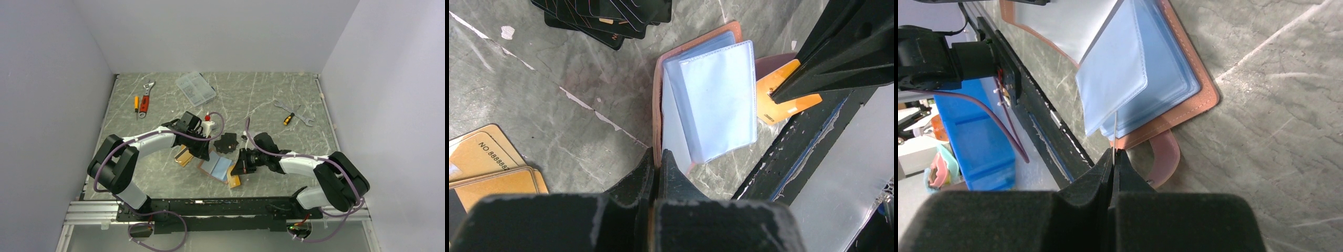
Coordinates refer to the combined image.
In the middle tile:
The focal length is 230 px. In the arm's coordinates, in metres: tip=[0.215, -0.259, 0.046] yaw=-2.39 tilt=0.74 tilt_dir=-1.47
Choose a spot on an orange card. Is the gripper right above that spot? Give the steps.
Orange card: at (766, 102)
Going straight down, the gripper lands at: (640, 136)
Gap right in the picture: about 0.109 m
Gap up in the picture: about 0.021 m
Picture right, in the arm's axes = (cos(yaw), sin(yaw)) = (cos(-2.39), sin(-2.39)) = (-0.731, -0.683)
Picture up, in the arm's axes = (-sin(yaw), cos(yaw)) = (0.683, -0.731)
Move = gap right * picture right + gap up * picture up = 0.109 * (-0.731, -0.683) + 0.021 * (0.683, -0.731) = (-0.065, -0.090) m
Target = tip + move = (0.215, -0.259) + (-0.065, -0.090) = (0.150, -0.349) m
Distance to move = sqrt((-0.065)^2 + (-0.090)^2) = 0.111 m
Lined up (within 0.02 m)? 0.111 >= 0.02, so no
